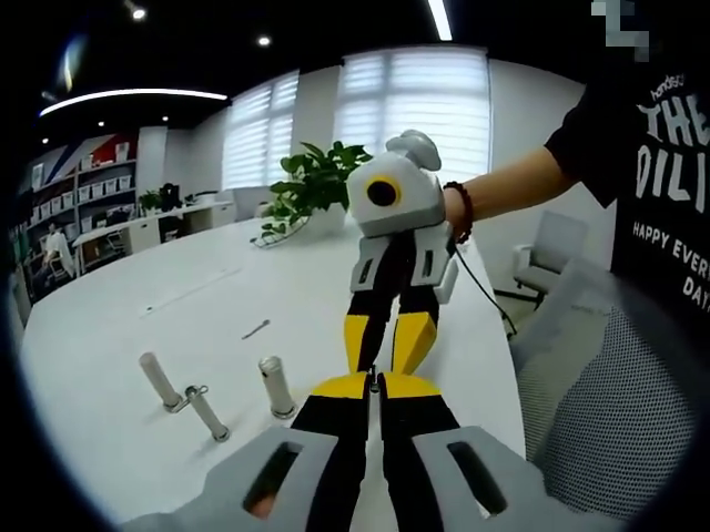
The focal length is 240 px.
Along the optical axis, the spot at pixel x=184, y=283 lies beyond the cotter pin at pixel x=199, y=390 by 29 cm.
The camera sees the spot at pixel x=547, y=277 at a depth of 140 cm.
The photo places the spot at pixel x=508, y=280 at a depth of 219 cm.
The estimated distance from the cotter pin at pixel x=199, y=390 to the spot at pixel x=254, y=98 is 449 cm.
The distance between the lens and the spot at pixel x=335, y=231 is 89 cm.
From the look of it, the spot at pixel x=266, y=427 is 16 cm from the camera.
